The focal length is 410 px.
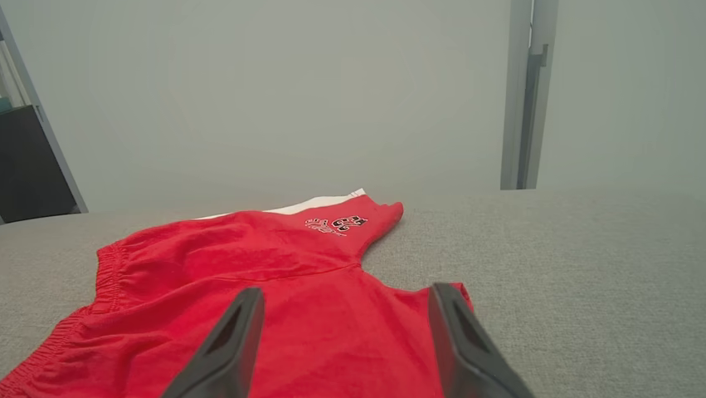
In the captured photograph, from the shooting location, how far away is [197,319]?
29.2 centimetres

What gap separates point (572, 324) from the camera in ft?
0.87

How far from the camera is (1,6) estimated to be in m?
0.81

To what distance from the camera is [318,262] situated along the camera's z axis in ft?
1.12

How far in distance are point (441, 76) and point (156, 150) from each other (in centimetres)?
59.7

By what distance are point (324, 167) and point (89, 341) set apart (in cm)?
62.4

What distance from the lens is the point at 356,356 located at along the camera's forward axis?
0.24m

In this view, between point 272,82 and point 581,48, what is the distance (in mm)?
522

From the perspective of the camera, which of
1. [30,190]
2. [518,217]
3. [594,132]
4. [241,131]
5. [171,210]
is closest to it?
[518,217]

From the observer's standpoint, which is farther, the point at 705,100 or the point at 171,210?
the point at 705,100

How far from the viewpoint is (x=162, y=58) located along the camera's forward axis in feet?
2.66

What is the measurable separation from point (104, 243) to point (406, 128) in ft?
1.76

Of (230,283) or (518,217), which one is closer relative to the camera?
(230,283)

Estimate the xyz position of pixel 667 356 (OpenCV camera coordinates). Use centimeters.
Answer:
(18.8, 9.3, 23.4)

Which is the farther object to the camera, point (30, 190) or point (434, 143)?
point (30, 190)

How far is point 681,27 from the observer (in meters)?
0.66

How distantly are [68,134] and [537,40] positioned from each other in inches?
37.19

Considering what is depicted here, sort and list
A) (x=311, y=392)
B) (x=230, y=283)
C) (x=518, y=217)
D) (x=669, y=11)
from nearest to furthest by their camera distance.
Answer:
(x=311, y=392) < (x=230, y=283) < (x=518, y=217) < (x=669, y=11)

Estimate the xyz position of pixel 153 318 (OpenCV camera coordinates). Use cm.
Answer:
(-14.4, 8.6, 28.2)

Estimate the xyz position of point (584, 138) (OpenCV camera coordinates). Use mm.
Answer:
(406, -104, 752)

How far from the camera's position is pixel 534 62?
2.378 feet

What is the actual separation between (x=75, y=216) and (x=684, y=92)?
3.181ft

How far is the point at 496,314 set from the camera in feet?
0.91
